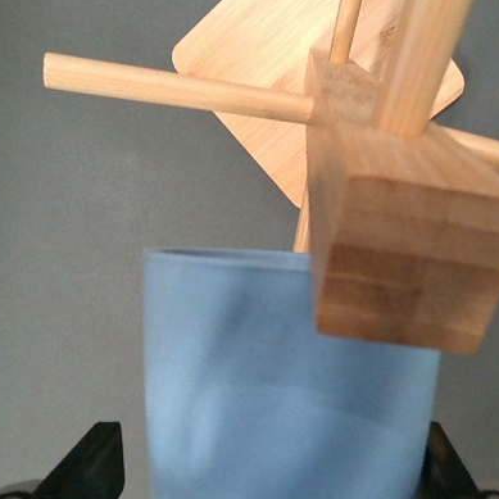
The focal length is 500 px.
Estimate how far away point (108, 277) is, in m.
0.461
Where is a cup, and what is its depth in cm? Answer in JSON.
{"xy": [289, 429], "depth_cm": 11.3}
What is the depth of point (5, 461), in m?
0.570
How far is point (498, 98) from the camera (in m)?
0.383
